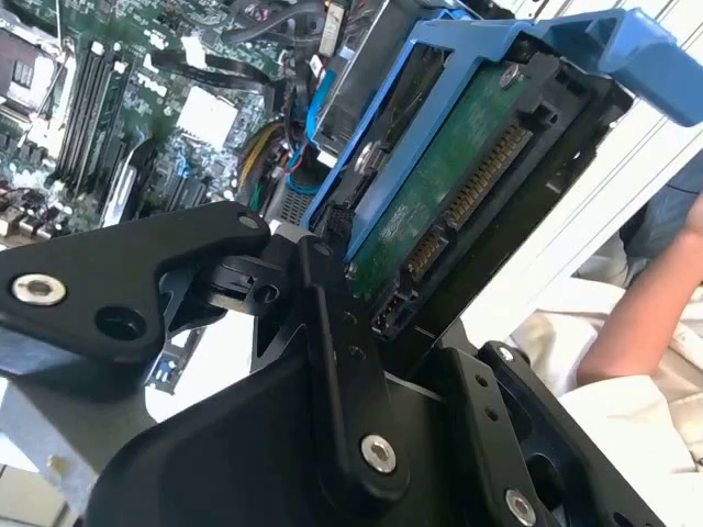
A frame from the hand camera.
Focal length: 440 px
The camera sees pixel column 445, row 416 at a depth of 0.091 m.
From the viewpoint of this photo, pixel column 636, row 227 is 0.782 m away.
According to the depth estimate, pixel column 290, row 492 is 0.061 m from the camera.
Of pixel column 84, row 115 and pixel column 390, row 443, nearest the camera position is pixel column 390, row 443.
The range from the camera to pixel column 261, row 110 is 0.402 m.
